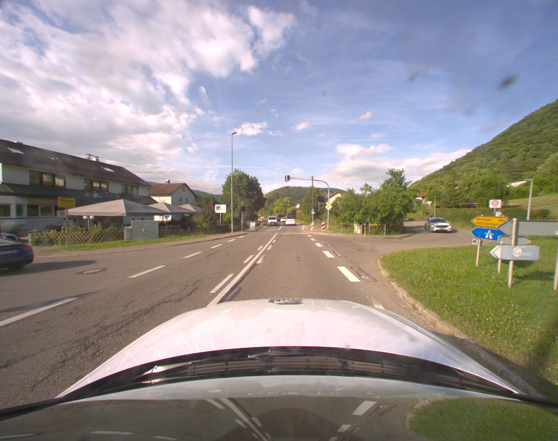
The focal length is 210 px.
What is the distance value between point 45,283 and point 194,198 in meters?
47.9

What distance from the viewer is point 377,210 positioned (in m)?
19.7

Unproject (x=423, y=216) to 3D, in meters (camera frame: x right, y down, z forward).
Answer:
(30.69, -0.63, 45.55)

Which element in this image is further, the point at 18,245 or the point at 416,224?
the point at 416,224

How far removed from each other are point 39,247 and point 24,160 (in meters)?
22.3

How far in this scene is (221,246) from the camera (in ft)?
40.7

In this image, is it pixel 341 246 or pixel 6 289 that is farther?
pixel 341 246

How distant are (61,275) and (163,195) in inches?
1633

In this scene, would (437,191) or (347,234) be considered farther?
(437,191)

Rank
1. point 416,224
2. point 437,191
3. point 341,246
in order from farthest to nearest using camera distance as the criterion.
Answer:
point 437,191 > point 416,224 > point 341,246

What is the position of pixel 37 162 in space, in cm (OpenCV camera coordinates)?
(-2577, -590, 2194)

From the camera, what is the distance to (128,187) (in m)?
31.4

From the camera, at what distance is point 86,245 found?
1431 cm

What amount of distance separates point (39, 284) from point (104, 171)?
32095 mm

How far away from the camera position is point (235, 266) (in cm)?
696

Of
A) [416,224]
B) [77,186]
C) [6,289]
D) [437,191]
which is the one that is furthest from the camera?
[437,191]

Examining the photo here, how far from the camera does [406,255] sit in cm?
751

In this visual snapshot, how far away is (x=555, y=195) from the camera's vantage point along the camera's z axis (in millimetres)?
39999

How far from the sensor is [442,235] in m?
19.5

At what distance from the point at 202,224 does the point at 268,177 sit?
19424mm

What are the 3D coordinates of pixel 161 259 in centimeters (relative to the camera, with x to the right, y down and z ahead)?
(-511, 167, 876)

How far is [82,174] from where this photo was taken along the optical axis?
24915 millimetres

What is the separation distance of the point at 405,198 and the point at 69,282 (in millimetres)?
22212
